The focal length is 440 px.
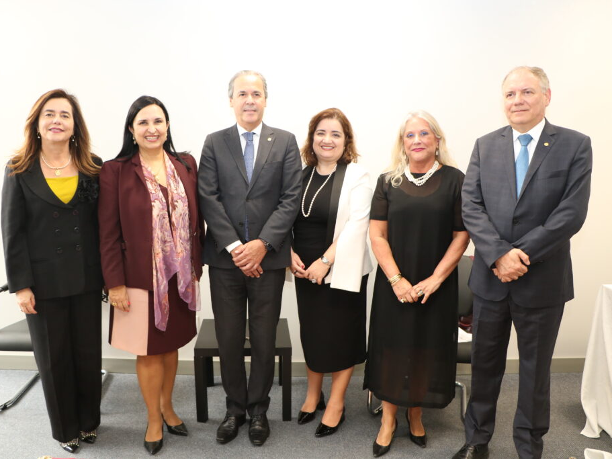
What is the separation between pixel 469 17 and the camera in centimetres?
313

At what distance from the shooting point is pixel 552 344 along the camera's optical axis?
2.20m

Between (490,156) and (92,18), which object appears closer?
(490,156)

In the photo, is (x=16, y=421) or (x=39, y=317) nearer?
(x=39, y=317)

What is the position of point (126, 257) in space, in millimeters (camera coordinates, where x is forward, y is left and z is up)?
(2299, 949, -149)

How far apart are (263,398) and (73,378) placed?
108 centimetres

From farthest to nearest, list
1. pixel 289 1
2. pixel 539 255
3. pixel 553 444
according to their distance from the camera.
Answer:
pixel 289 1 → pixel 553 444 → pixel 539 255

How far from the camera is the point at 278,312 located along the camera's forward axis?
2557 millimetres

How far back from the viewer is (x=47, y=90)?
3.16m

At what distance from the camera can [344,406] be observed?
293cm

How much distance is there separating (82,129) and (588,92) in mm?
3396

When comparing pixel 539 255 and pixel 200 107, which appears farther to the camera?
pixel 200 107

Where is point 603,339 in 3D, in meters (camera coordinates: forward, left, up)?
(2.58, -1.71, -0.64)

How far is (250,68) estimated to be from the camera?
10.4 feet

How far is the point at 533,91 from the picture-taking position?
208 centimetres

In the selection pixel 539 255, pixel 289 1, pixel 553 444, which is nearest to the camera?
pixel 539 255

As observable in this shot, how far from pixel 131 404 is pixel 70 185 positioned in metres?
1.61

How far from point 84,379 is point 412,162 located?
219 centimetres

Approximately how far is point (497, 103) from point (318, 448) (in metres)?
2.64

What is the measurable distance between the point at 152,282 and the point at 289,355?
945mm

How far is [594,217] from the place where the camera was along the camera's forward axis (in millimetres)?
3398

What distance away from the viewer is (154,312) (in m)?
2.34

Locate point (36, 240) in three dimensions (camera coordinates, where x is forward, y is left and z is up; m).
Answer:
(2.22, 1.38, -0.06)
